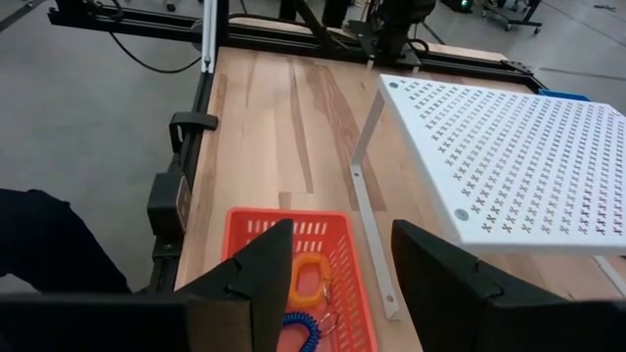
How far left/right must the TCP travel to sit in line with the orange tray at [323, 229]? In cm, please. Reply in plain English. The side offset from the fingertips to the orange tray works out to 0.1cm left.
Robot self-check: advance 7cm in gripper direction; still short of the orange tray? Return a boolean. true
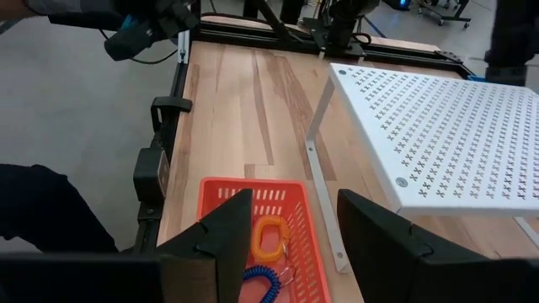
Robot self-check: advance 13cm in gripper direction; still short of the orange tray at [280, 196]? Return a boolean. true
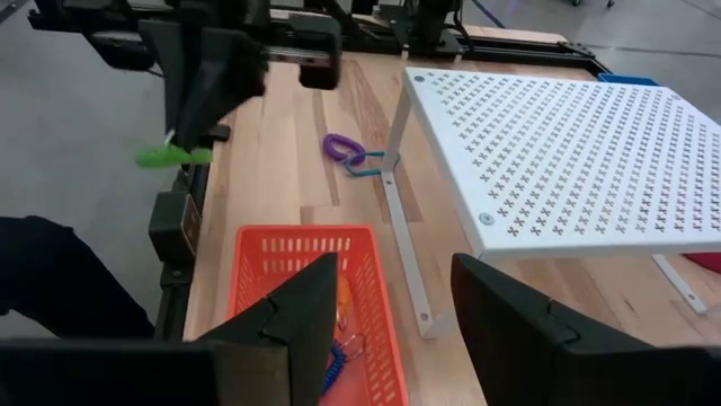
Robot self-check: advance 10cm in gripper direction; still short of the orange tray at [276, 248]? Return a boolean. true
